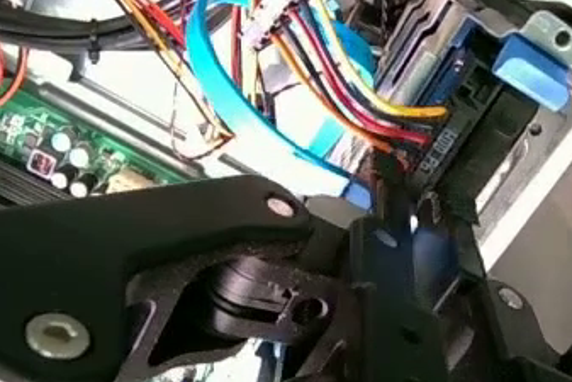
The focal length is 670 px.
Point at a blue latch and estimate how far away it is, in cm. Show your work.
Pixel: (530, 70)
Opposite edges: (501, 49), (570, 94)
Size in the image = √((570 - 501)² + (94 - 49)²) = 82 px
Actual size ≈ 1.8 cm
Distance from the camera = focal length · actual size / size in the image = 670 · 1.8 / 82 = 14.7 cm
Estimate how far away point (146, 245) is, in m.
0.085
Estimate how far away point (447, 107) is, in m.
0.151
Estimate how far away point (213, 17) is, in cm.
23.9
